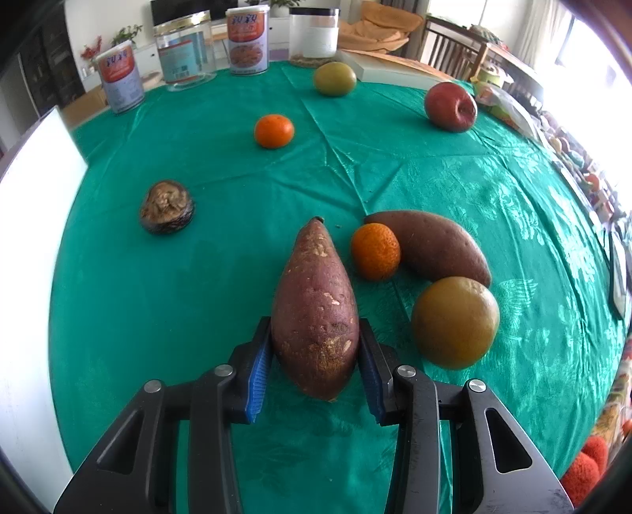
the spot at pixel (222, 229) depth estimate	0.154 m
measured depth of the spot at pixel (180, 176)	0.176 m
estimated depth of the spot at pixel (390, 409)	0.063 m
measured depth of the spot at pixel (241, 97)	0.246 m
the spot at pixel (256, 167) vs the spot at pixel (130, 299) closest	the spot at pixel (130, 299)
